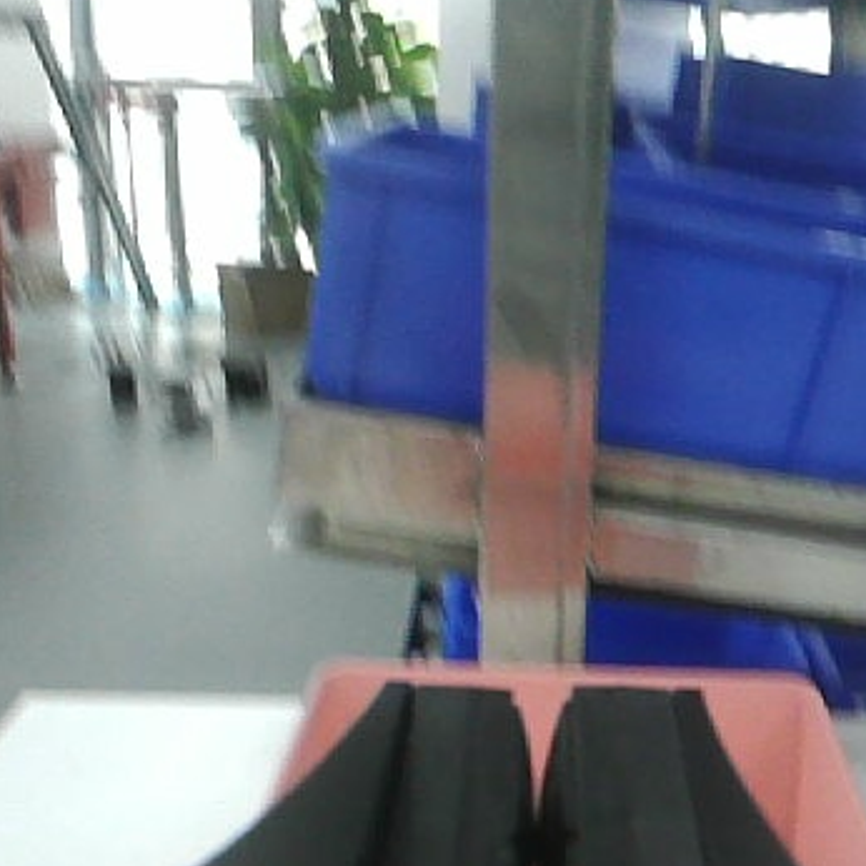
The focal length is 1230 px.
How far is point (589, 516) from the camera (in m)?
0.739
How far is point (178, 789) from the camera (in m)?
0.714
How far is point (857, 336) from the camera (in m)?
0.759
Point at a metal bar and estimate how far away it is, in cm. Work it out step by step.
Pixel: (554, 3)
Opposite edges: (488, 308), (598, 311)
Apparent span = √((598 − 488)² + (311 − 308)²) = 110 px
Actual span ≈ 5.8 cm
Depth = focal length × actual span / apparent span = 1230 × 5.8 / 110 = 64.9 cm
